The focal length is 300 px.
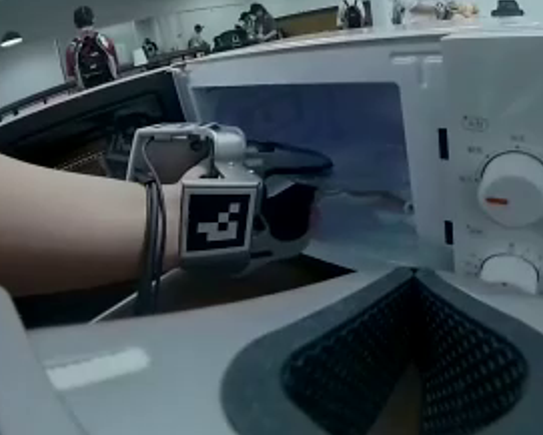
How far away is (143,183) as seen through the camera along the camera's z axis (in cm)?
25.3

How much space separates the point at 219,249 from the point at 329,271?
0.572 ft

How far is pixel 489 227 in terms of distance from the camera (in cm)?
15.6

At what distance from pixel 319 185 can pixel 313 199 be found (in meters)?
0.024

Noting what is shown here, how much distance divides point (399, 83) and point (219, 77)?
216 mm

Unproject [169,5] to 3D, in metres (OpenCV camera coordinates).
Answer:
(-2.123, -3.447, 4.899)

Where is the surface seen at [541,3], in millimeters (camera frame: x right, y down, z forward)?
(3607, -2990, 2353)

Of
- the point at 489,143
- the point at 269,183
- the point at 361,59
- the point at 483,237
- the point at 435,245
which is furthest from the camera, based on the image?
the point at 269,183

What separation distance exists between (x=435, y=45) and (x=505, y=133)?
7.3 centimetres

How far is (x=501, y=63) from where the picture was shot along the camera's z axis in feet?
0.320

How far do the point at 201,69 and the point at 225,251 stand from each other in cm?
21.8

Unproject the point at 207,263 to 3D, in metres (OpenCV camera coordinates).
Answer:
(-0.047, 0.034, 0.246)

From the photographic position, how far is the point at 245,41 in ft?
10.539

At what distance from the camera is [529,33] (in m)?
0.085

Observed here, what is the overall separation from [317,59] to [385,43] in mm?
63

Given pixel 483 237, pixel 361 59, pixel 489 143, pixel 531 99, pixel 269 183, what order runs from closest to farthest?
pixel 531 99 < pixel 489 143 < pixel 483 237 < pixel 361 59 < pixel 269 183

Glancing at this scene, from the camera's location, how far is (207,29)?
5378 millimetres

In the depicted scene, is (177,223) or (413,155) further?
(177,223)

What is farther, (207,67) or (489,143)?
(207,67)

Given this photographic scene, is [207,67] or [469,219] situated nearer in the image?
[469,219]

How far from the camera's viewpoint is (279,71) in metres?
0.254

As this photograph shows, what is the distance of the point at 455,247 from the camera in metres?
0.191

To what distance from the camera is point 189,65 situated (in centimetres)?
36.0
